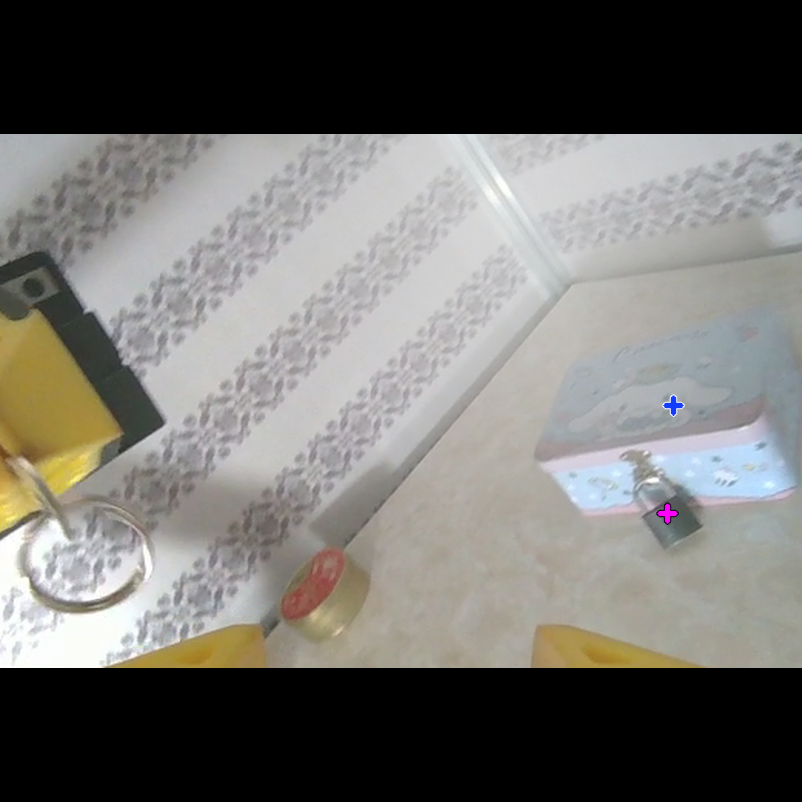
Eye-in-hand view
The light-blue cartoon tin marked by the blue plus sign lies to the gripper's right.
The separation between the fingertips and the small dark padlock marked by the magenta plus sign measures 39 centimeters.
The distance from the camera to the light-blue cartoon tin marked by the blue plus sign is 43 centimeters.
